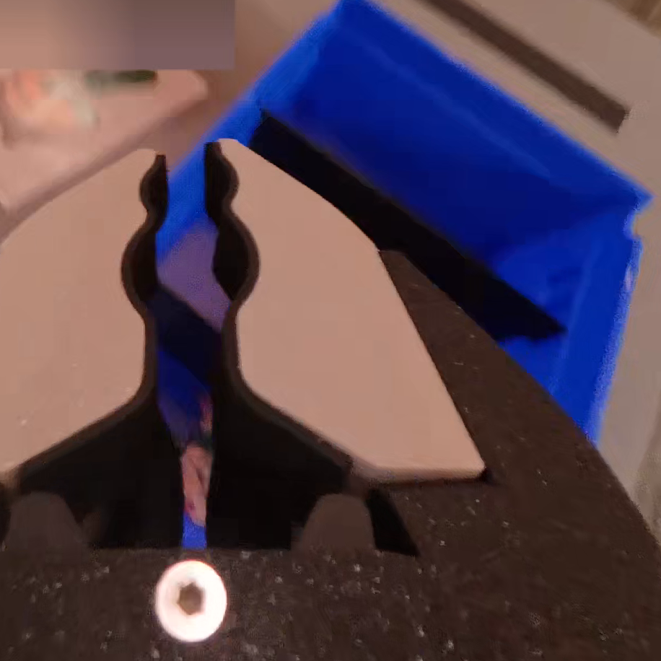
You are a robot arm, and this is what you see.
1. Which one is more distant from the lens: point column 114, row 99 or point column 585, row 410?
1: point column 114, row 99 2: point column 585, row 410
1
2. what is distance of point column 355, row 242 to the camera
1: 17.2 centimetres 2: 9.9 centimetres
2
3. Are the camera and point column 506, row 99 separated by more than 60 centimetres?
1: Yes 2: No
2
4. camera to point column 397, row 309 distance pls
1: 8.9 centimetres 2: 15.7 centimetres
1
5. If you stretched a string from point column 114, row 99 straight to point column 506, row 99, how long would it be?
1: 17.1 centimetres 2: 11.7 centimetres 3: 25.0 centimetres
3
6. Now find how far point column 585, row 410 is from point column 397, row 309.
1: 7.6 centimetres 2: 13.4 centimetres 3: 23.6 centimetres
3
